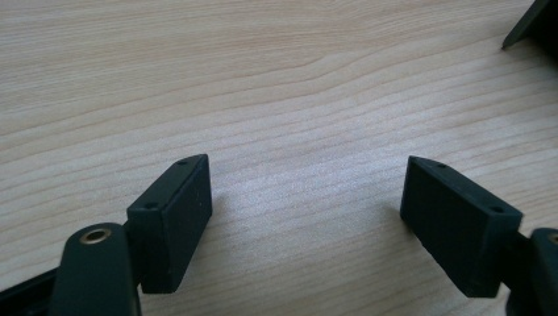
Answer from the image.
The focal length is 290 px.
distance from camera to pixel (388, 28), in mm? about 159 millimetres
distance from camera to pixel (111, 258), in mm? about 55 millimetres
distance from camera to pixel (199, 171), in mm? about 83 millimetres
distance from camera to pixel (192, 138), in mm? about 124 millimetres
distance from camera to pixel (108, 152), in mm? about 120 millimetres
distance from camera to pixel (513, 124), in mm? about 130 millimetres
